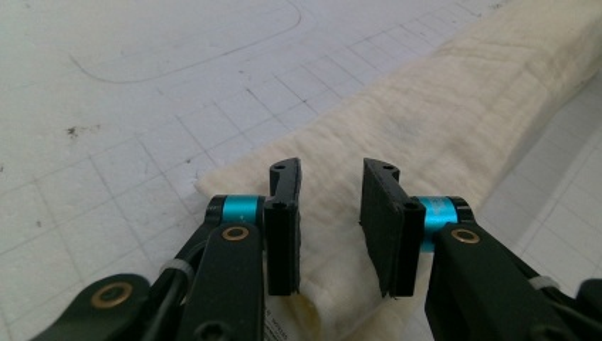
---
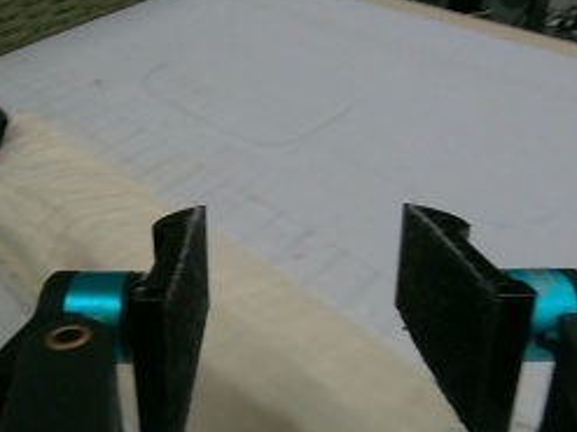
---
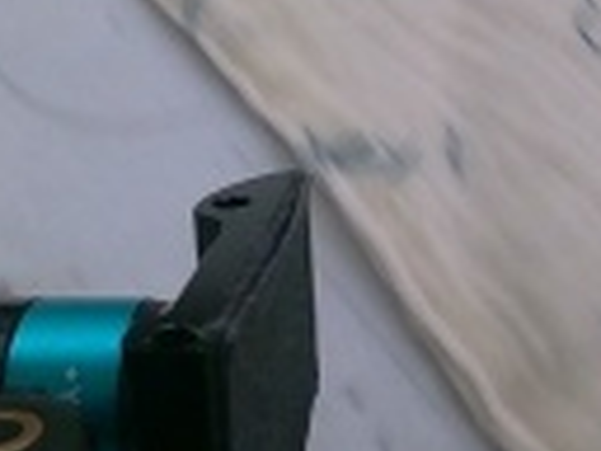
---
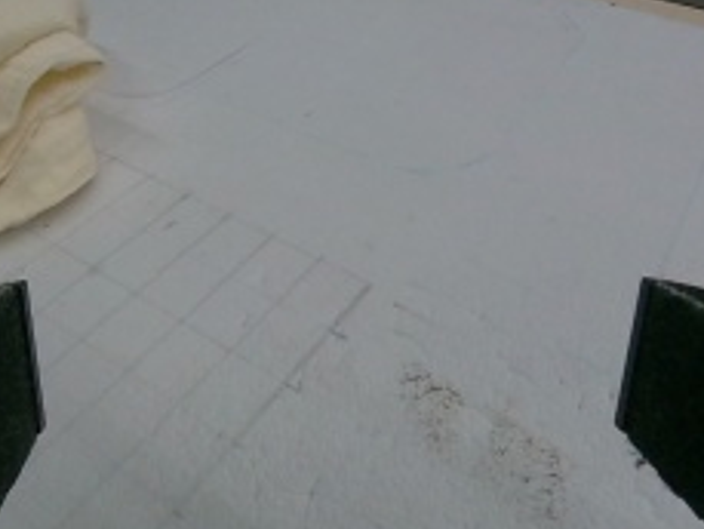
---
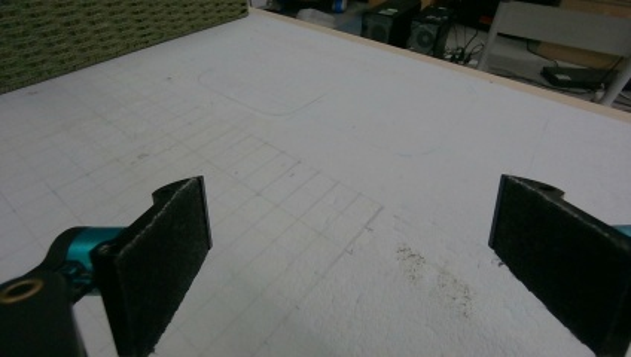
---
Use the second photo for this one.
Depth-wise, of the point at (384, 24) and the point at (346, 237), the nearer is the point at (346, 237).
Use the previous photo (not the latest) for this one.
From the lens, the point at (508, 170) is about 27.0 cm away.
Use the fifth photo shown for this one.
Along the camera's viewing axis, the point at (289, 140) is 28.8 cm out.
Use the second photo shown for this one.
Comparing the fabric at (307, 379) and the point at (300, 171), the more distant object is the point at (300, 171).
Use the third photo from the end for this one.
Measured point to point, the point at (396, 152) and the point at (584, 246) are 3.6 cm apart.
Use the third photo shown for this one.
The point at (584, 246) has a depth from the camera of 16.1 cm.
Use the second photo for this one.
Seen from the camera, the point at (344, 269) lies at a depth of 22.7 cm.
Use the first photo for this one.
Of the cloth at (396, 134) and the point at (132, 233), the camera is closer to the point at (132, 233).
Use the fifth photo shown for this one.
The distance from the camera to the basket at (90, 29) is 37.7 cm.
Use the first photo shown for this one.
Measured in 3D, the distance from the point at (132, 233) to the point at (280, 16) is 17.2 cm.
